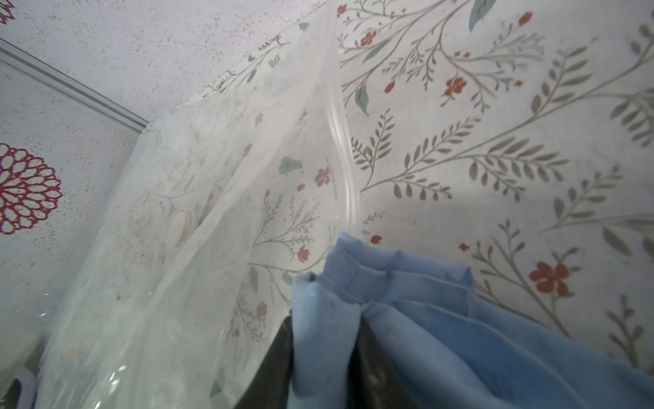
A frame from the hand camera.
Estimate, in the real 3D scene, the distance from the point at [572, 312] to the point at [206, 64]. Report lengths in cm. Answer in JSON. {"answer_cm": 56.4}
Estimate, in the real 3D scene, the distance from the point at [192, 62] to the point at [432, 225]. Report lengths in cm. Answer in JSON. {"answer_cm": 52.2}
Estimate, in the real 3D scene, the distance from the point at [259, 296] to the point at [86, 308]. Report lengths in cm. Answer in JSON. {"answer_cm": 43.3}
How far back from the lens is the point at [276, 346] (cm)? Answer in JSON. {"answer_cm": 7.5}
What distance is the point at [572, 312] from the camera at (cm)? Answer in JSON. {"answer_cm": 9.1}
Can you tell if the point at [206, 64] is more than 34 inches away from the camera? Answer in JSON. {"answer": false}
